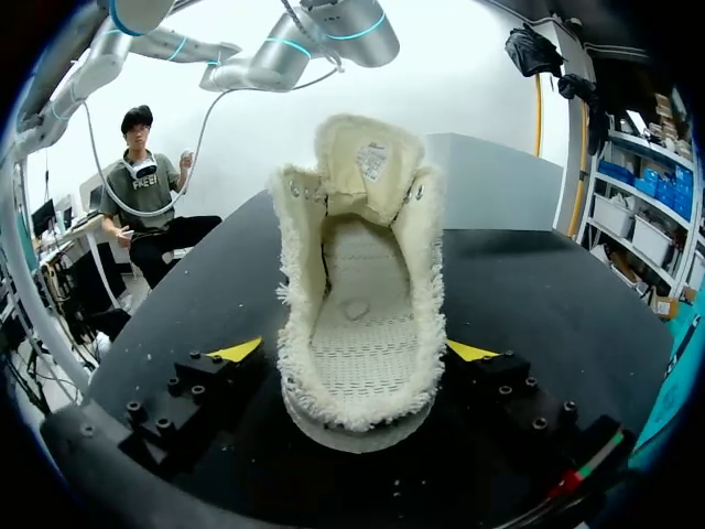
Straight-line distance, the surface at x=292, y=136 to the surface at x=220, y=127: 54.7 cm.
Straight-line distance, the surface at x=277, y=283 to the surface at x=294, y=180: 9.9 cm.
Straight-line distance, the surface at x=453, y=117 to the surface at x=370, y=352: 165.8 cm.
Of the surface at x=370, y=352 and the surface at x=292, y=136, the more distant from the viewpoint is the surface at x=292, y=136.
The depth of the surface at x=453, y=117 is 124.2 cm.
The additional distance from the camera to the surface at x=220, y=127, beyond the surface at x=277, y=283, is 100.9 cm.
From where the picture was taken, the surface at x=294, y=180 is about 13.5 cm away.
